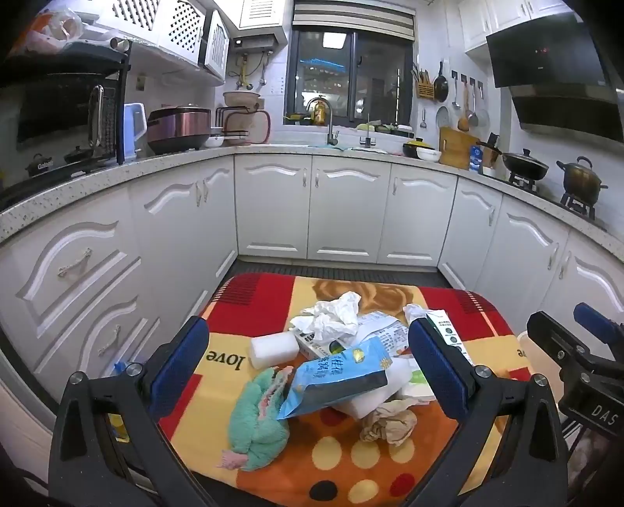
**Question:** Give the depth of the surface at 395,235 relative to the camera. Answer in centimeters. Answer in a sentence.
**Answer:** From the viewpoint of this photo, the surface at 395,235 is 144.3 cm away.

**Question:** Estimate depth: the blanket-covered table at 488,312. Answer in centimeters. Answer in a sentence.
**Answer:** The z-distance from the camera to the blanket-covered table at 488,312 is 38.5 cm.

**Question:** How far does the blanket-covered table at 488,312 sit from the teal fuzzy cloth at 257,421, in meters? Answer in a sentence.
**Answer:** In the real scene, the teal fuzzy cloth at 257,421 and the blanket-covered table at 488,312 are separated by 0.468 m, point to point.

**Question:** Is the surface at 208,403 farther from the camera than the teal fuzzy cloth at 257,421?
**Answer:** Yes.

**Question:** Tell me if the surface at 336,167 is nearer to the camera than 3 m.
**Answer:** Yes.

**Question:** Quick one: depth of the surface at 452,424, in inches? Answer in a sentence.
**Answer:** From where the picture was taken, the surface at 452,424 is about 7.7 in away.

